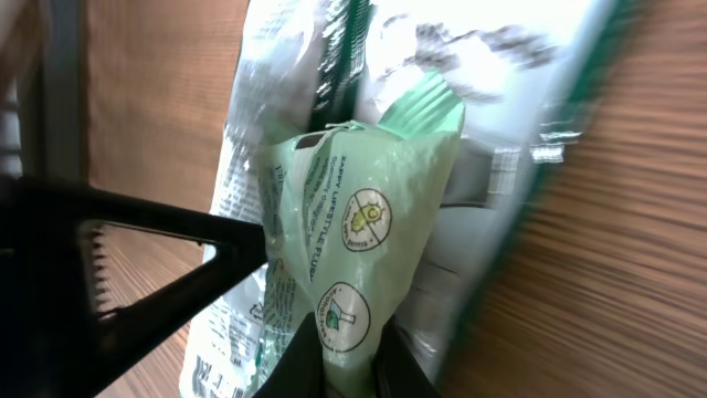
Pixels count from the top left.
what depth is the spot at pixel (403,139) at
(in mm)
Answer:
Approximately 96 millimetres.
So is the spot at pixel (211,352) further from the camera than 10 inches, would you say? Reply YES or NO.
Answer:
NO.
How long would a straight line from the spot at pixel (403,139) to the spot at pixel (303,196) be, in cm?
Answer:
Approximately 3.2 centimetres.
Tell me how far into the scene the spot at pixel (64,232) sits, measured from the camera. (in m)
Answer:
Approximately 0.095 metres.
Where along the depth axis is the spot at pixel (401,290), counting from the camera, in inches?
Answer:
Approximately 3.2 inches.
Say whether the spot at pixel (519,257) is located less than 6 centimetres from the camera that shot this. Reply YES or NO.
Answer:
NO.
